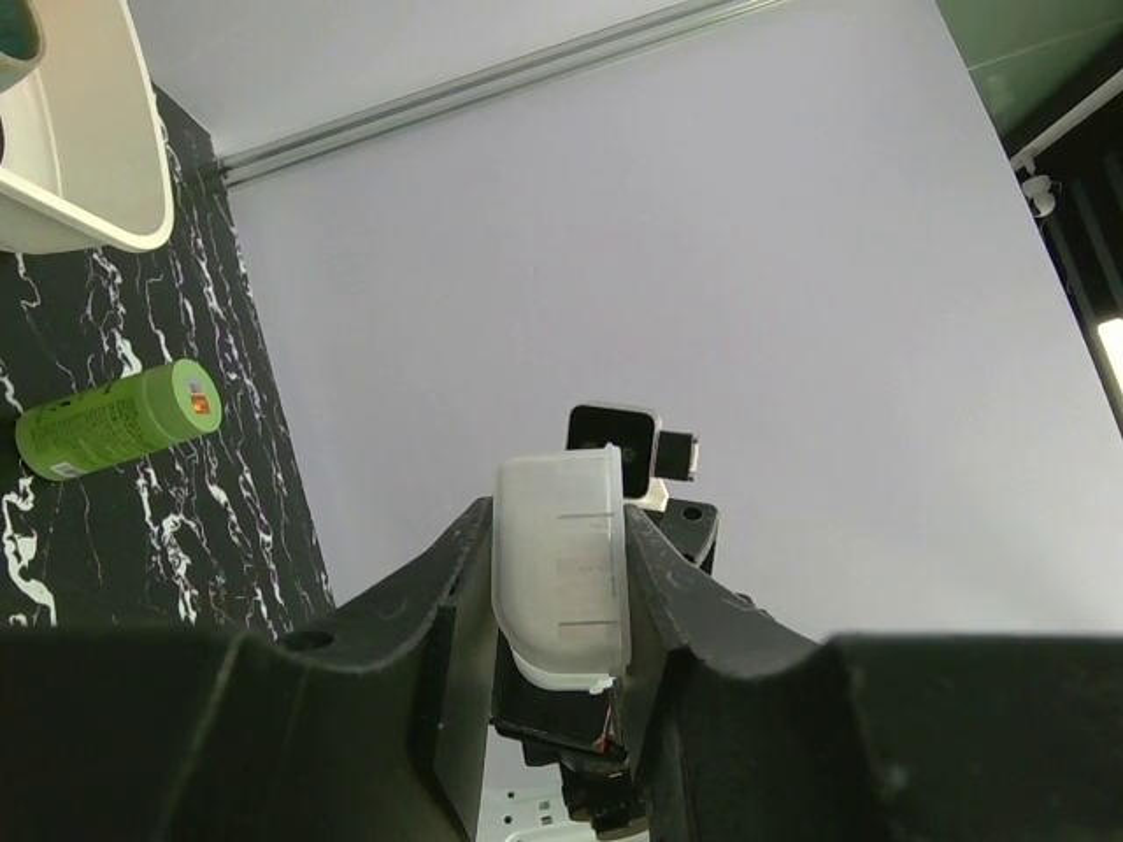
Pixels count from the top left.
(1) So how far away from us is the small green bottle in this picture (millimeters)?
Solution: 410mm from the camera.
(2) What's the small green bottle's width (millimeters)?
Solution: Around 46mm across.
(3) How far is the green lid at (181, 393) located from the small green bottle at (150, 411) (millimeters)?
Solution: Just about 20mm.
(4) Before I do anything, I need to know how wide the green lid is. Answer in millimeters.
Solution: 47mm or so.
